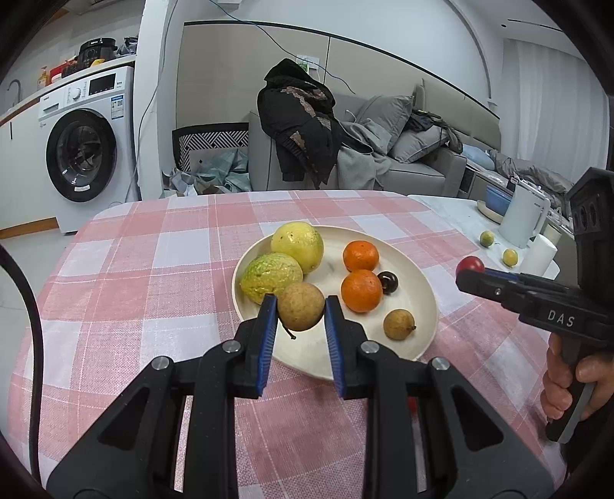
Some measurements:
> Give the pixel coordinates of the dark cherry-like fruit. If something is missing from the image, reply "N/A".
(388, 282)
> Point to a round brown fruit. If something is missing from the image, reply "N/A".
(300, 312)
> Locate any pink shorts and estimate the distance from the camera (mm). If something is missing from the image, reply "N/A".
N/A
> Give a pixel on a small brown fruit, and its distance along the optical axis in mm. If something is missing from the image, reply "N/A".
(399, 324), 179 millimetres
